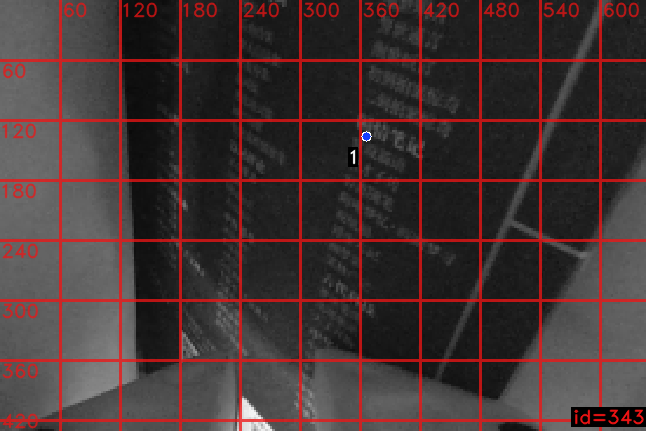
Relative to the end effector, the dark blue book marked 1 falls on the right.
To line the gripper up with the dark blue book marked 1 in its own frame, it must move 0.047 metres up.
